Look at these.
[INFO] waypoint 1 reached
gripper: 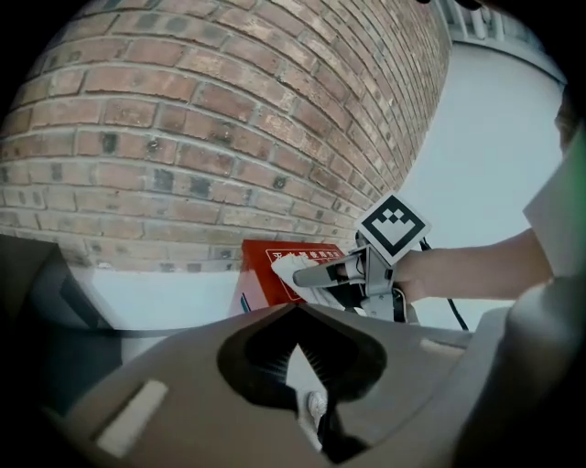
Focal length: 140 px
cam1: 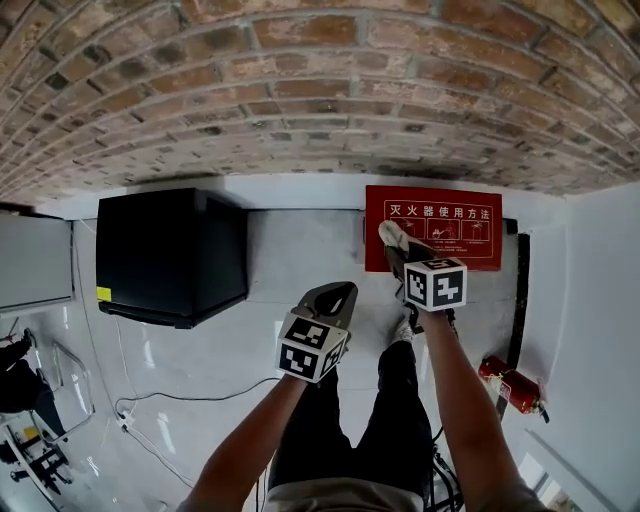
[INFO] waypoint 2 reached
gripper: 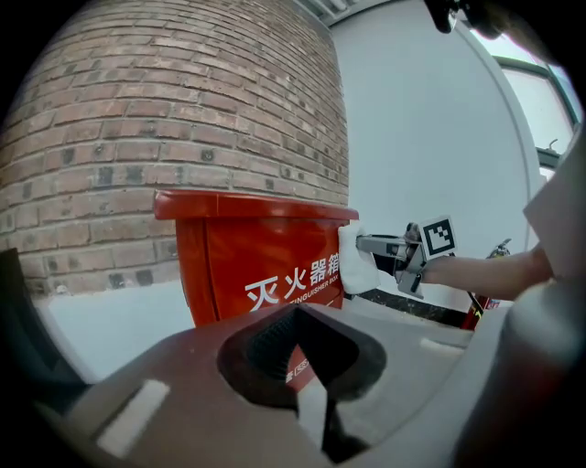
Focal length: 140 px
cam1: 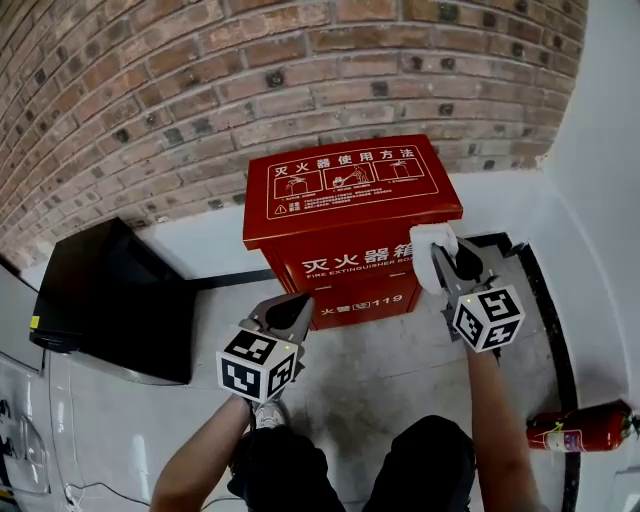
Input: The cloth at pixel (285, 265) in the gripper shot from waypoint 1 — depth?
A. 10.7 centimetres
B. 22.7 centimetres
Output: B
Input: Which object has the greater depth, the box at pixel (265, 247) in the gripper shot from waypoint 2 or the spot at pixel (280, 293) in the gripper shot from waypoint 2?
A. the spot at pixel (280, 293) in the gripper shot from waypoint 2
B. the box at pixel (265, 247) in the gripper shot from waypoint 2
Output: A
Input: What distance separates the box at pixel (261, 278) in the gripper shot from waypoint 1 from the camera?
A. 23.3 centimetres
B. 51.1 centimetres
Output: A
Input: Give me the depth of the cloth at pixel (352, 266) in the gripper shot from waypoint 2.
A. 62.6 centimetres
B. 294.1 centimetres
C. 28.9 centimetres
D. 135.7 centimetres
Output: C
